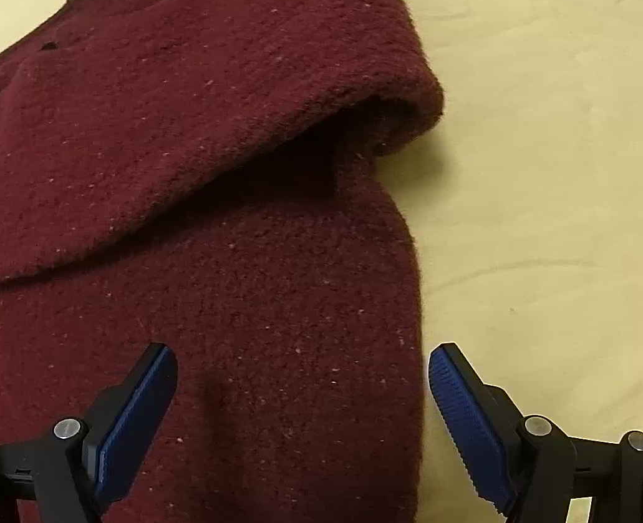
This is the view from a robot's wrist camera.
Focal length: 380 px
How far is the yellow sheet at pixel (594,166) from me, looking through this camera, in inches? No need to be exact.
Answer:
about 6 inches
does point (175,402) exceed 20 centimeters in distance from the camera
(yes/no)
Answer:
no
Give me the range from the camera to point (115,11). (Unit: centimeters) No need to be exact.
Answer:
about 19 centimeters
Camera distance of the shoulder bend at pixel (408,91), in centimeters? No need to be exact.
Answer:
about 12 centimeters
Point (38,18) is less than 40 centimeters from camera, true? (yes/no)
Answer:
yes
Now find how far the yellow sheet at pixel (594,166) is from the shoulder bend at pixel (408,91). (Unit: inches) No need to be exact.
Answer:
about 4 inches
